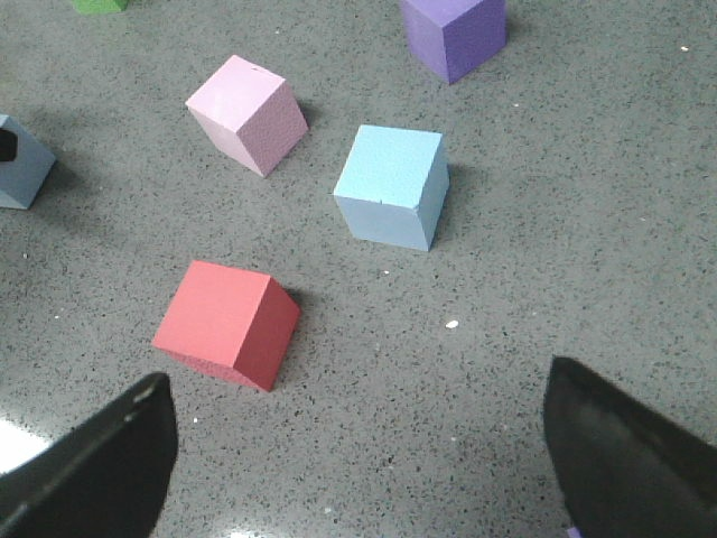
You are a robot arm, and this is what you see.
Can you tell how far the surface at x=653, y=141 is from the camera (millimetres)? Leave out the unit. 399
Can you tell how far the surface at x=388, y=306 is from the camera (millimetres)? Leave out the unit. 386
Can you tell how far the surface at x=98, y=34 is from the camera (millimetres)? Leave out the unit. 622
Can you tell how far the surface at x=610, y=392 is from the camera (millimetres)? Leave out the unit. 96
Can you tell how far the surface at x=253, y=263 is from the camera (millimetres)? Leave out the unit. 429
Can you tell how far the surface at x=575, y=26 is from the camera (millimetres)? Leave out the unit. 467
